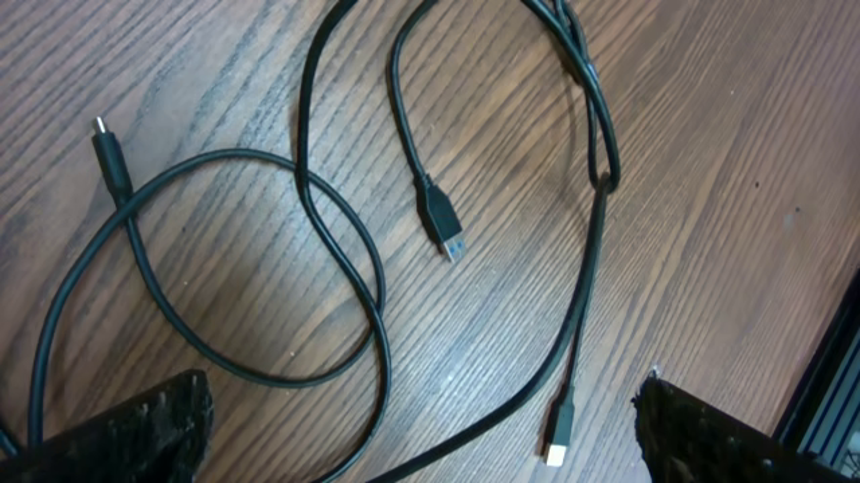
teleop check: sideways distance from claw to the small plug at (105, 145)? About 0.133 m to the left, I think.
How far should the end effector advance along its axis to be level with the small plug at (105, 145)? 0.106 m ahead.
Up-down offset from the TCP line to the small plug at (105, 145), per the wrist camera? 0.030 m up in the tool frame.
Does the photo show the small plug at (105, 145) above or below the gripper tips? The small plug at (105, 145) appears above the gripper tips in the photo.
